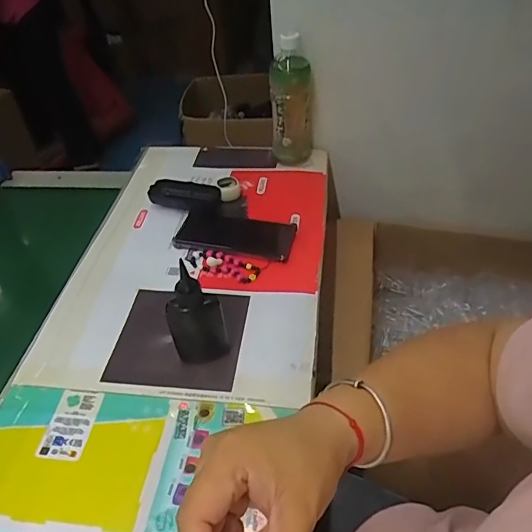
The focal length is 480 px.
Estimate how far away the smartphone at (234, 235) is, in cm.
68.0
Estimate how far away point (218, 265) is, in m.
0.634
